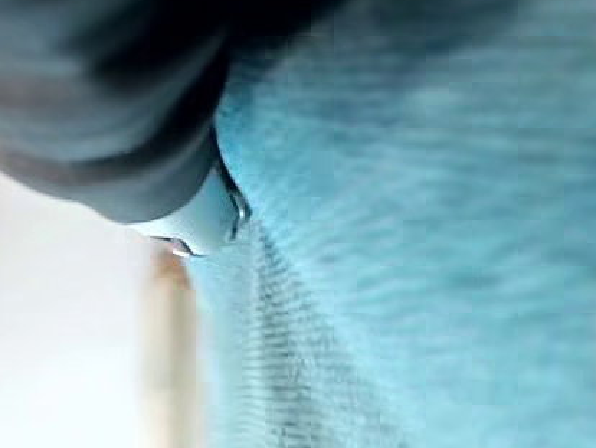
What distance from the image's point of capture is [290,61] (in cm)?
7.9

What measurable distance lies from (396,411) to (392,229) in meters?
0.029

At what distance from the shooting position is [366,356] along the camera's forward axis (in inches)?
3.09

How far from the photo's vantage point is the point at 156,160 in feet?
0.265

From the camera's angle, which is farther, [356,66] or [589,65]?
[356,66]

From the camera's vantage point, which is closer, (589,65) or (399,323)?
(589,65)

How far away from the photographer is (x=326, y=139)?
77mm

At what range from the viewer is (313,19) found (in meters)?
0.074

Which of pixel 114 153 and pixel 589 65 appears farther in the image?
pixel 114 153

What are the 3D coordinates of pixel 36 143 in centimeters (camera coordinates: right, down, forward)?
(-4.4, -1.4, 7.1)

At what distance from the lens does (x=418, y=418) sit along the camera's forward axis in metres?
0.071

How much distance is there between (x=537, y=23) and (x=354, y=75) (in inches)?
0.96

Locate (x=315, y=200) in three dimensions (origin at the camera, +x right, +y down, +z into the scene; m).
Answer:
(0.003, -0.004, 0.083)

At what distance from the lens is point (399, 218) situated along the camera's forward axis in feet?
0.220

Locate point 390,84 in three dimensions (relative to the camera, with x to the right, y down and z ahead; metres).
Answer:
(0.012, -0.019, 0.066)

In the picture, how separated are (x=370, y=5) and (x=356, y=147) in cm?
2.0

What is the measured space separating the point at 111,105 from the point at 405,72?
0.041 metres

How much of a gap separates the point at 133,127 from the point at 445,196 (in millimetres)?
46

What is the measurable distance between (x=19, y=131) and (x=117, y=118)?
1.9cm

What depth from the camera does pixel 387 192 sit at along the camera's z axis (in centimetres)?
6.8

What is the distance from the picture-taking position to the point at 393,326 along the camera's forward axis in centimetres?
7.1
